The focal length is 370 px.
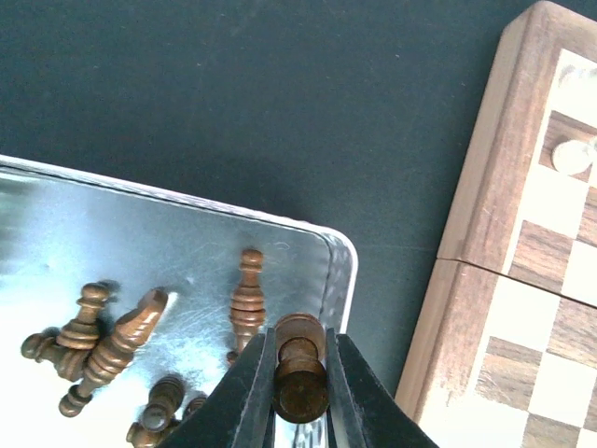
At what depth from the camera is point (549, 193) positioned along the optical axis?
18.0cm

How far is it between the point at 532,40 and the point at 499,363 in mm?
161

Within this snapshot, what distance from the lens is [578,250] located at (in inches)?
7.13

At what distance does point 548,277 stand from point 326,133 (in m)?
0.132

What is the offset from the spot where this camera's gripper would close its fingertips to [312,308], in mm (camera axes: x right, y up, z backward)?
(6, -8, -89)

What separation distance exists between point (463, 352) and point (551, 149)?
0.359ft

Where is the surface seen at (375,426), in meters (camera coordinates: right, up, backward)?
(0.011, -0.029, -0.053)

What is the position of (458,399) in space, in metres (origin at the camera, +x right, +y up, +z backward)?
(0.074, -0.081, -0.170)

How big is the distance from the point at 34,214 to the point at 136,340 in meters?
0.077

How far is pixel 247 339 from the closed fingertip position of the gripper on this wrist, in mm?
78

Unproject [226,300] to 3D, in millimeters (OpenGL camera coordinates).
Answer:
(-36, -36, -178)

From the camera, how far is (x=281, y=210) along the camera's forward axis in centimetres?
18.6

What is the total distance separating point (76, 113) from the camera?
6.85 inches

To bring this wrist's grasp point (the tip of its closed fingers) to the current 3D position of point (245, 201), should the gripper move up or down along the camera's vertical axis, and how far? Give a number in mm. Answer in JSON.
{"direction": "up", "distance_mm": 46}

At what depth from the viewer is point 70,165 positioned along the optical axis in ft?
0.566

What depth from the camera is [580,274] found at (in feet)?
0.592

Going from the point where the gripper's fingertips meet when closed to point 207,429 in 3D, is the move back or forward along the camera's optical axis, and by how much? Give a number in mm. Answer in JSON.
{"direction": "back", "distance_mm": 44}

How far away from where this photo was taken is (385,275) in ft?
0.631

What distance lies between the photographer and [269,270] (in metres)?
0.182

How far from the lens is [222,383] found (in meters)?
0.065

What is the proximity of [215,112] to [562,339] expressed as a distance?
0.674ft

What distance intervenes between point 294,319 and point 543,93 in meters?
0.172
